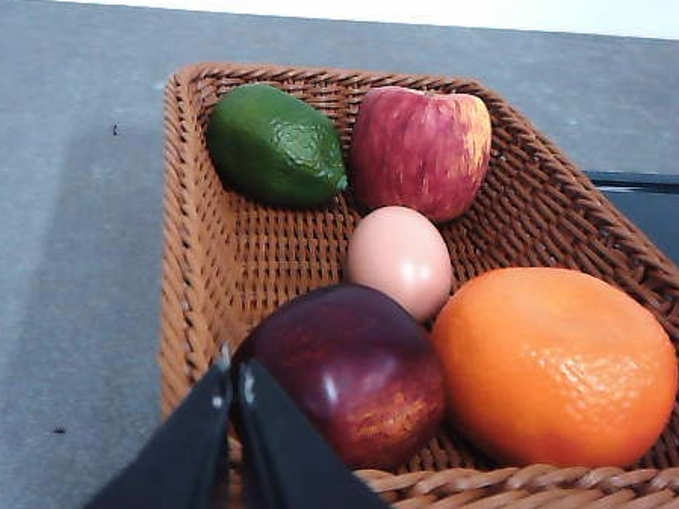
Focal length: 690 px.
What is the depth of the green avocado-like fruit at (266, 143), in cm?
37.0
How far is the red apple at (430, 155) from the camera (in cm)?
33.7
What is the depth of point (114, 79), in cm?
53.2
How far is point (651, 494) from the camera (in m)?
0.174
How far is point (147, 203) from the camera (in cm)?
39.0
